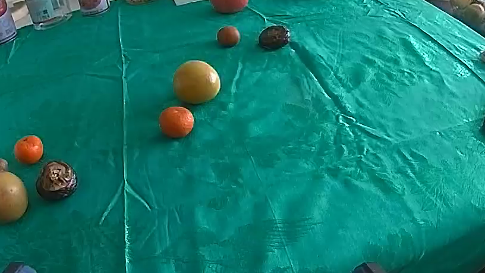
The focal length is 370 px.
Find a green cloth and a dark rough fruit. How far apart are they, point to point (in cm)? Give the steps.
Green cloth: pixel (339, 148), depth ≈ 33.4 cm
Dark rough fruit: pixel (55, 183), depth ≈ 32.2 cm
Offset across the image ≈ 27.0 cm
Depth offset = 33.4 - 32.2 = 1.2 cm
Straight-line distance = √(offset across the image² + depth offset²) = √(27.0² + 1.2²) = 27.0 cm
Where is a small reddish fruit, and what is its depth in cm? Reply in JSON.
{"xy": [178, 122], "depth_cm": 36.7}
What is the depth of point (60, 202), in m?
0.333
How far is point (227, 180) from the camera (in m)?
0.326
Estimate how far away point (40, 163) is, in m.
0.379
